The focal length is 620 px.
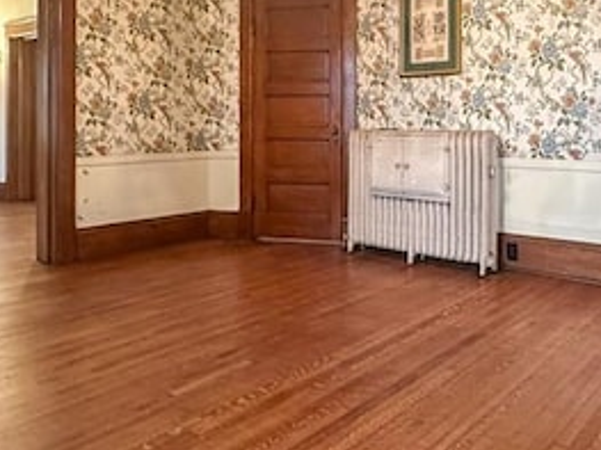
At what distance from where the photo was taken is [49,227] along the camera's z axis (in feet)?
14.9

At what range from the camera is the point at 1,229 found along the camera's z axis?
19.9ft

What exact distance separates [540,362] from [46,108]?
3573mm

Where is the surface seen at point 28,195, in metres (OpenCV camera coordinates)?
(-3.22, -0.45, 8.10)

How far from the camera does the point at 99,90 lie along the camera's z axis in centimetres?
458

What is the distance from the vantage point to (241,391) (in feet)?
7.86

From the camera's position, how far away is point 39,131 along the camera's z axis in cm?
449

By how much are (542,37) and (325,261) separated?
6.87ft

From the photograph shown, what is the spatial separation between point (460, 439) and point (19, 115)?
7370 mm

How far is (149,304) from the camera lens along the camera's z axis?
3.53 metres

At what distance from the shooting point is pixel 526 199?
3.83 meters

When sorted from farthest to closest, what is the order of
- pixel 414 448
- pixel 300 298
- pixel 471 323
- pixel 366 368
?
pixel 300 298 > pixel 471 323 > pixel 366 368 > pixel 414 448

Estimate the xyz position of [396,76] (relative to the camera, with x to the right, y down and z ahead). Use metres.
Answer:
(0.73, -1.11, 4.41)

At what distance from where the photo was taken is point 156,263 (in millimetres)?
4486

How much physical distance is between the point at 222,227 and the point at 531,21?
9.82 ft

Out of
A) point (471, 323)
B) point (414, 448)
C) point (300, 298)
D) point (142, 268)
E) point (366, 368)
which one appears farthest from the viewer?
point (142, 268)

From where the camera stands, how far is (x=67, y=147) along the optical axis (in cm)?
447

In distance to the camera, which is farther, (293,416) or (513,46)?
(513,46)

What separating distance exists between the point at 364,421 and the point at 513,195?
2.27m

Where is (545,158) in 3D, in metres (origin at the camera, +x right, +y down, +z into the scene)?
(1.56, -0.42, 3.71)

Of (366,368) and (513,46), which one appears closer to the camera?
(366,368)

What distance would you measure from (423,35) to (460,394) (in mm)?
2742

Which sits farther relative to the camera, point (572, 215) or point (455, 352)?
point (572, 215)
